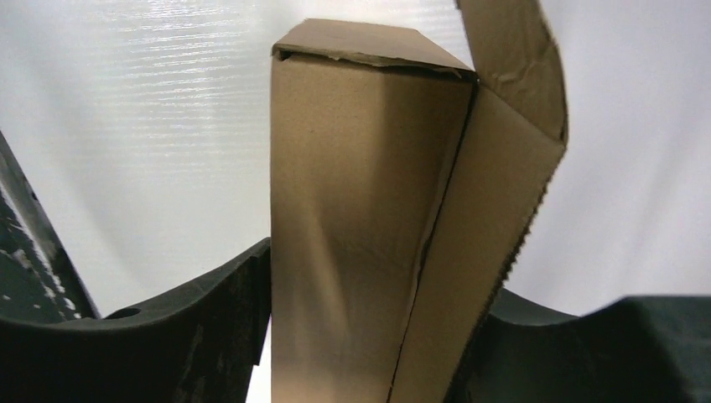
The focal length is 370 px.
fingertips—the carton @ column 360, row 211 distance? Spell it out.
Fifty-three millimetres.

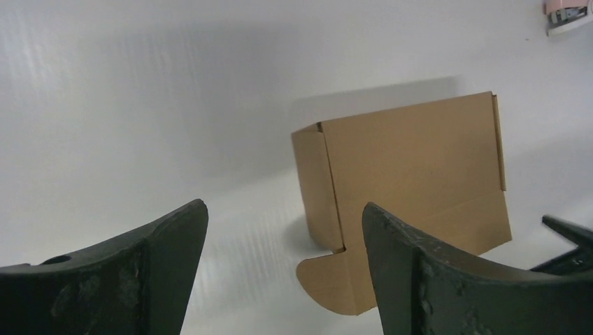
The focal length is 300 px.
fingertips—the box @ column 412, row 160 distance? Spell it out.
One hundred thirty-three millimetres.

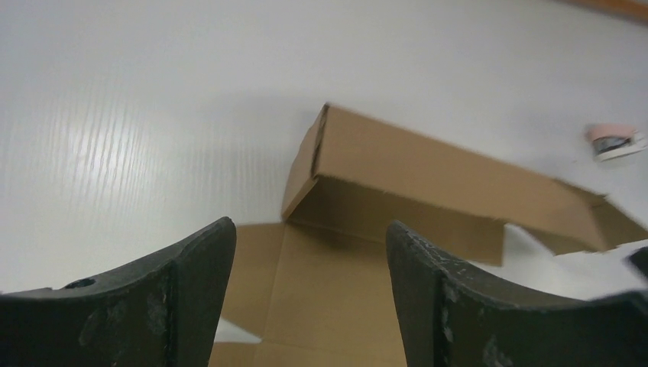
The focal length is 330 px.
fingertips—the box @ column 428, row 164 distance? Spell it out.
Ninety-five millimetres.

